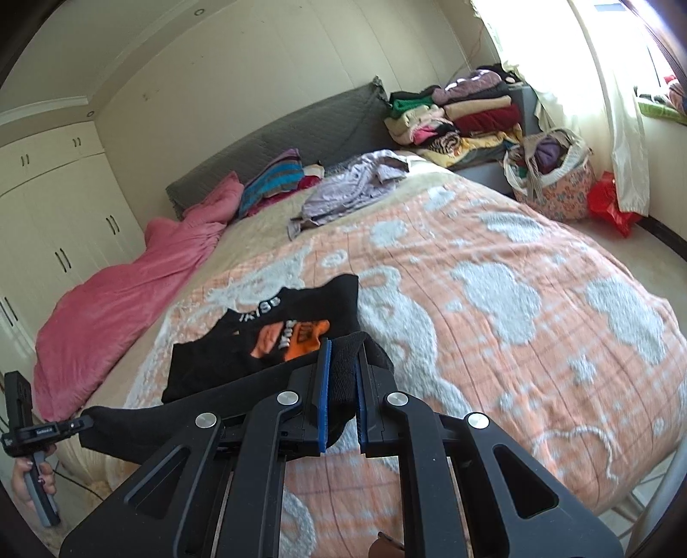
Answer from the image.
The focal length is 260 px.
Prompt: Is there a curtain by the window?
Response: Yes, a pale curtain hangs by the window.

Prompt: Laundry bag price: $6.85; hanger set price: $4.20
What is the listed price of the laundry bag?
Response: The laundry bag is listed at $6.85.

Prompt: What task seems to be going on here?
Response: A black garment seems to be getting folded or spread out on the bed with grippers.

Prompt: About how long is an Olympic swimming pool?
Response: 50 metres

Prompt: Estimate the distance from the camera to the surface at [276, 231]. [centimetres]
Response: About 107.8 centimeters.

Prompt: Please report the distance between the lens and the surface at [162, 261]. [centimetres]
Response: Estimated at 100.3 centimeters.

Prompt: From this vantage point, how far off is the orange-and-white blanket at [494, 309], in centimetres?
Response: Roughly 28.1 centimeters.

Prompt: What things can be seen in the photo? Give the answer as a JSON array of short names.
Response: ["bed", "patterned blanket", "black garment with orange print", "pink bedding", "pile of folded clothes", "striped pillow", "headboard", "wardrobe", "curtain", "bag of clothes", "red plastic bag", "grippers"]

